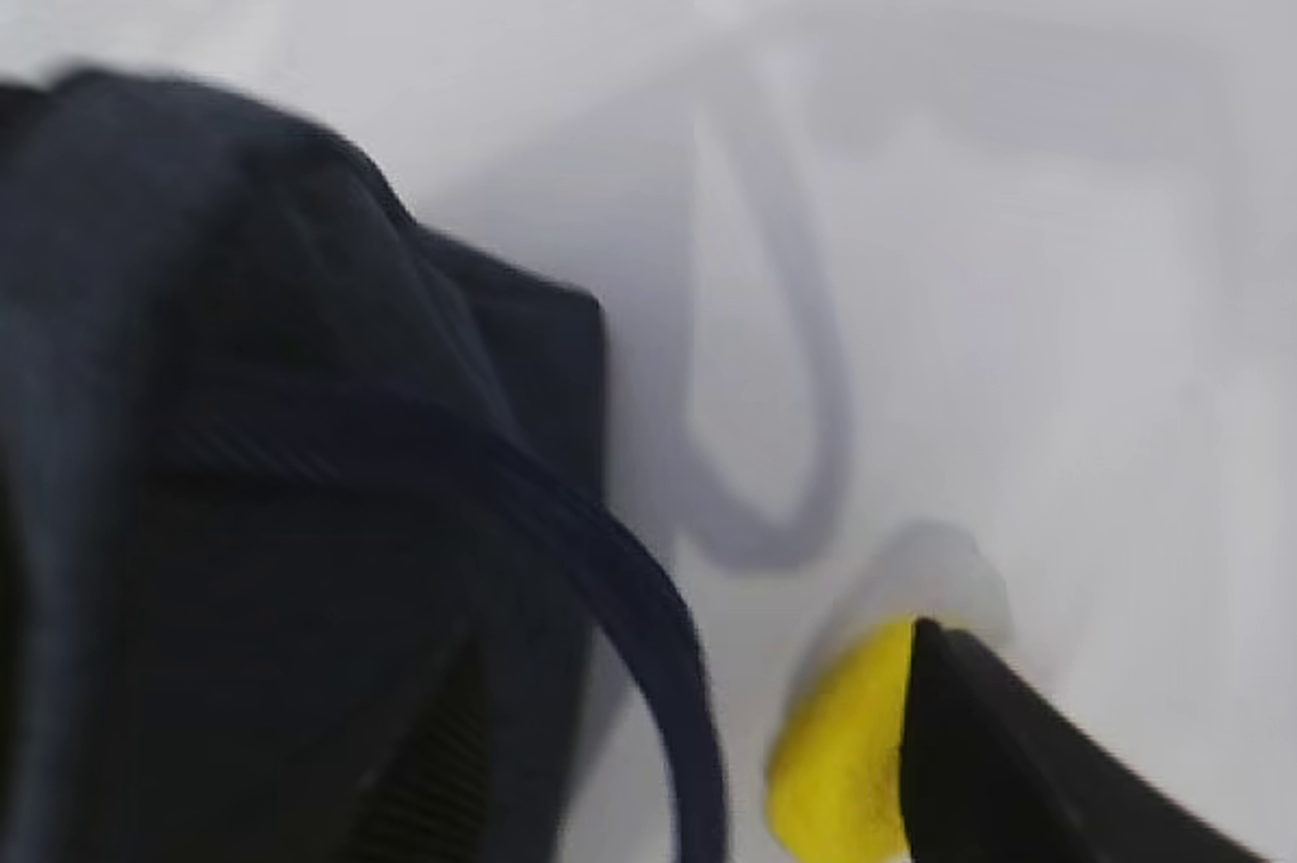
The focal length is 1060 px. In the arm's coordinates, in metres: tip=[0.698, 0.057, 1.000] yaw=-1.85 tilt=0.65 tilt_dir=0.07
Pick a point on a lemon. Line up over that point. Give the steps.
Lemon: at (836, 762)
Where the gripper would land: (836, 683)
Offset right in the picture ~ -0.001 m
Offset up in the picture ~ -0.020 m
Picture right, in the arm's axes = (cos(yaw), sin(yaw)) = (cos(-1.85), sin(-1.85)) = (-0.276, -0.961)
Picture up, in the arm's axes = (-sin(yaw), cos(yaw)) = (0.961, -0.276)
Move = offset right * picture right + offset up * picture up = -0.001 * (-0.276, -0.961) + (-0.020) * (0.961, -0.276) = (-0.019, 0.006) m
Goal = tip + move = (0.698, 0.057) + (-0.019, 0.006) = (0.679, 0.063) m
Distance to move = sqrt((-0.019)**2 + 0.006**2) = 0.01992 m
Lined up already (within 0.02 m)? 0.01992 < 0.02, so yes
